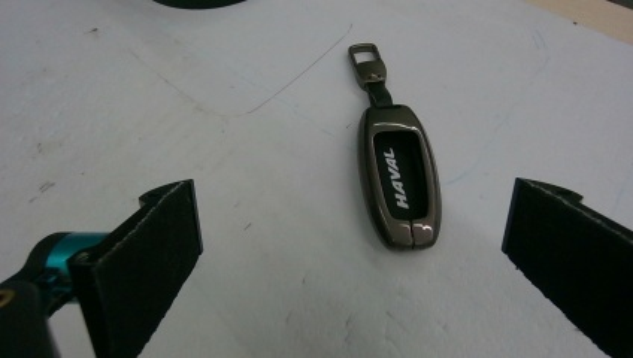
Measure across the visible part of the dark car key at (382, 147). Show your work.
Actual size ~ 3.8 cm
Edges: (358, 152), (427, 139)
Apparent size = sqrt((427 - 358)**2 + (152 - 139)**2) = 70 px
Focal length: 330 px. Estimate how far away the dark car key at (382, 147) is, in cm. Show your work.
Distance from the camera = focal length * actual size / apparent size = 330 * 3.8 / 70 = 17.9 cm
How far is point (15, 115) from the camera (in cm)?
22.0
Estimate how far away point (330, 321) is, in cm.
15.2
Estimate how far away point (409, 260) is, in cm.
16.4
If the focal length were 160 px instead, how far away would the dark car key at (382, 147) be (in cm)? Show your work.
Distance from the camera = focal length * actual size / apparent size = 160 * 3.8 / 70 = 8.7 cm
